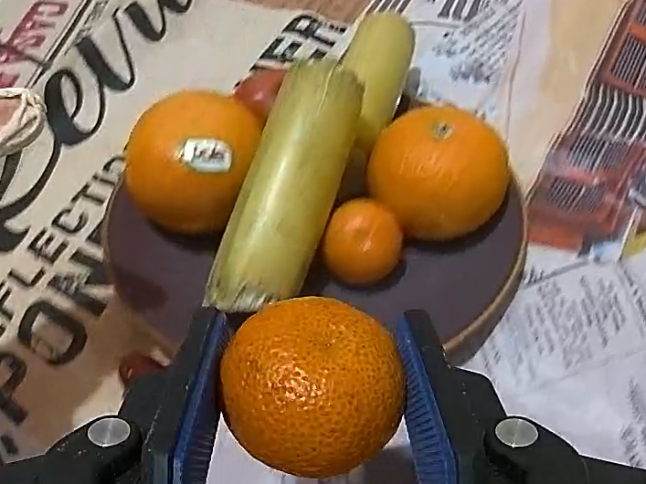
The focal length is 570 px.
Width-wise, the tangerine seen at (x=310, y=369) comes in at 3.4 cm.
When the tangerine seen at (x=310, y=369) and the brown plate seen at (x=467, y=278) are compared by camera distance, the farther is the brown plate.
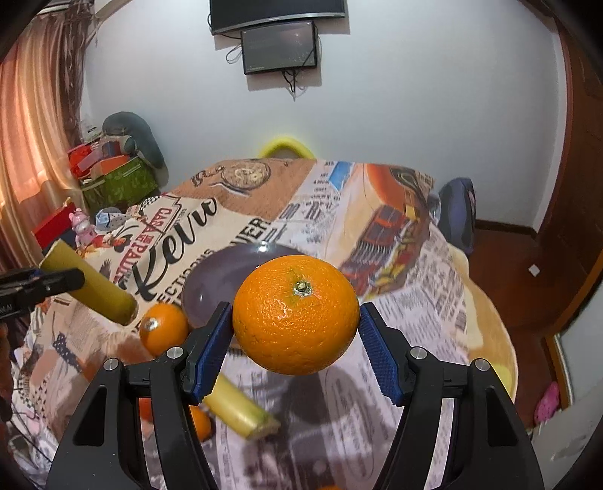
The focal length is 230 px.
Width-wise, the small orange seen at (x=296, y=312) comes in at 5.8 cm.
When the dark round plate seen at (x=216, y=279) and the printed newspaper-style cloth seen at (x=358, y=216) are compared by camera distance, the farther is the printed newspaper-style cloth.
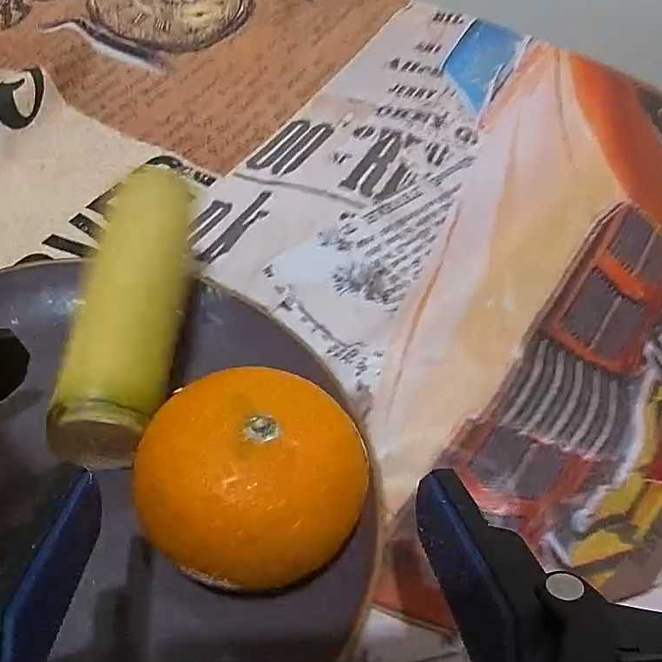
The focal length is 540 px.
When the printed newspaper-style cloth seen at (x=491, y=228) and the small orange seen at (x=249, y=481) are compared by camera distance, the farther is the printed newspaper-style cloth.
